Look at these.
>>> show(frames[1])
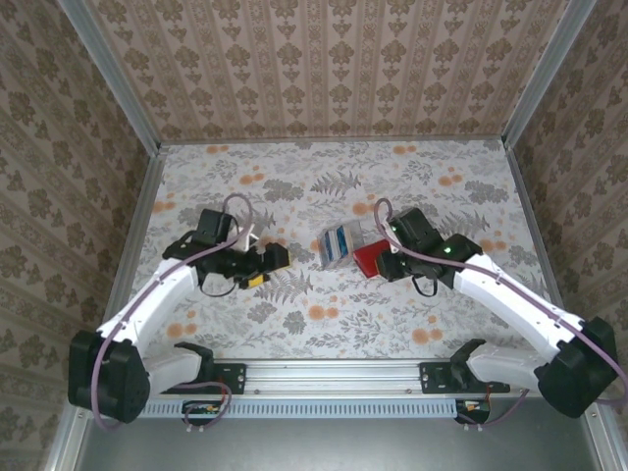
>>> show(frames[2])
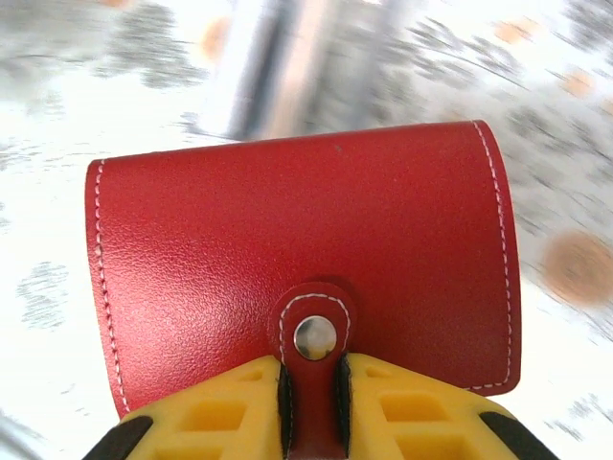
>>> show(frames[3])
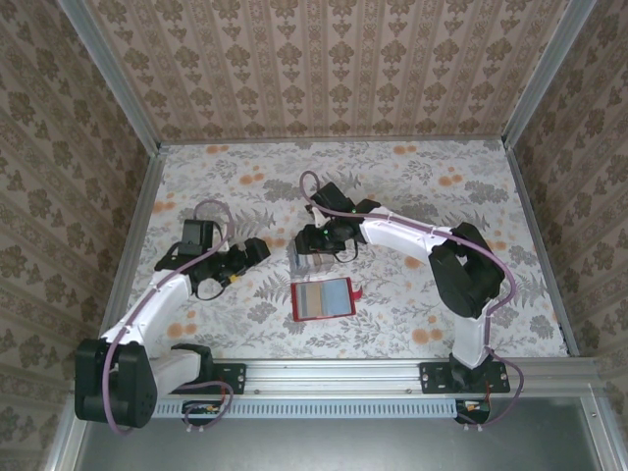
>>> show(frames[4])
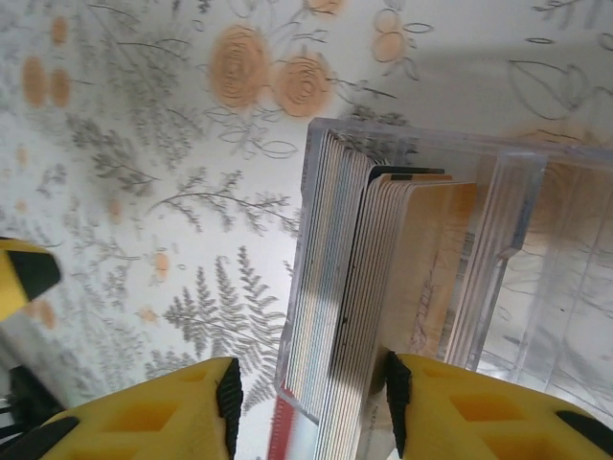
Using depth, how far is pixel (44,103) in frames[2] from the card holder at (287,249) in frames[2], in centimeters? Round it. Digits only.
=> 30
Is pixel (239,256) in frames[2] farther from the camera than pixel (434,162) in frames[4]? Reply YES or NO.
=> NO.
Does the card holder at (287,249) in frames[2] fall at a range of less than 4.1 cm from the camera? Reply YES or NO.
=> NO.
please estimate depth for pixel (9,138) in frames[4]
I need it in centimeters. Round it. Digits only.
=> 33
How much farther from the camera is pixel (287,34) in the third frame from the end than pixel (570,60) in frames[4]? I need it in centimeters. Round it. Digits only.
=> 13
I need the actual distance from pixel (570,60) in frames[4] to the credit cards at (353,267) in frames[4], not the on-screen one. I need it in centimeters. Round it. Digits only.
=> 10
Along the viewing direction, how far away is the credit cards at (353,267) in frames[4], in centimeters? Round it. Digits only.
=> 9
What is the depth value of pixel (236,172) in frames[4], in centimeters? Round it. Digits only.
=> 20
